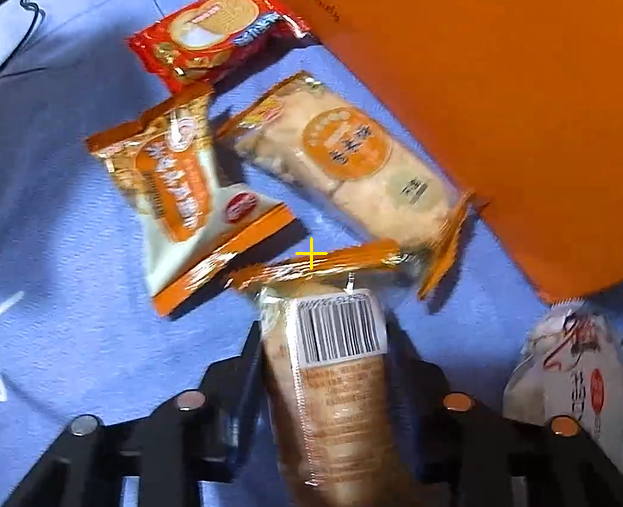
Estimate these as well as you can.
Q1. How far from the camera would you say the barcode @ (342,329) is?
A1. Its depth is about 10.7 cm.

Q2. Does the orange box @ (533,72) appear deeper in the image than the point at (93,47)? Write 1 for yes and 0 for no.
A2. 0

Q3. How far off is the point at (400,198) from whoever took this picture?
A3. It's roughly 12.3 cm from the lens.

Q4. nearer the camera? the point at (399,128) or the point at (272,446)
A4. The point at (272,446) is closest.

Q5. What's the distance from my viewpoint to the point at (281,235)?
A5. 14.2 cm.

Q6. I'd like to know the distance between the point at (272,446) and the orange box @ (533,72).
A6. Around 14.6 cm.

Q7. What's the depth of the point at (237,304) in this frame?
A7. Roughly 13.4 cm from the viewpoint.

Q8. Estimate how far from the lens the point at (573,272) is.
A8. Roughly 10.8 cm from the viewpoint.

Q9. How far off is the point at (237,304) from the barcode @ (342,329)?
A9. roughly 4.6 cm

